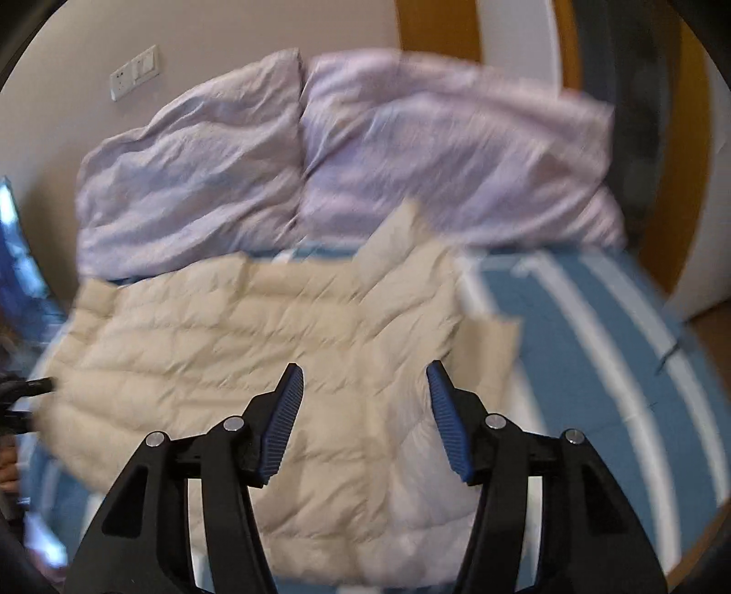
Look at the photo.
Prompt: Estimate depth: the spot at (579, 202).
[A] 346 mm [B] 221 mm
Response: [A] 346 mm

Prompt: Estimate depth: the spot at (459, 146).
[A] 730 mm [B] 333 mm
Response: [B] 333 mm

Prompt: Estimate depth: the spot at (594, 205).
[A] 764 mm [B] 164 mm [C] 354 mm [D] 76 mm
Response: [C] 354 mm

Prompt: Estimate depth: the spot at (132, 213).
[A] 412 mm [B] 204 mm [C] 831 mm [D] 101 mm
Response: [A] 412 mm

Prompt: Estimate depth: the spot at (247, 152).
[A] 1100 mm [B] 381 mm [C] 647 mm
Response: [B] 381 mm

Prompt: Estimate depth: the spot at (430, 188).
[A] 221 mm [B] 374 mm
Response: [B] 374 mm

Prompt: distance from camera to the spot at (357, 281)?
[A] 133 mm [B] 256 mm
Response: [B] 256 mm

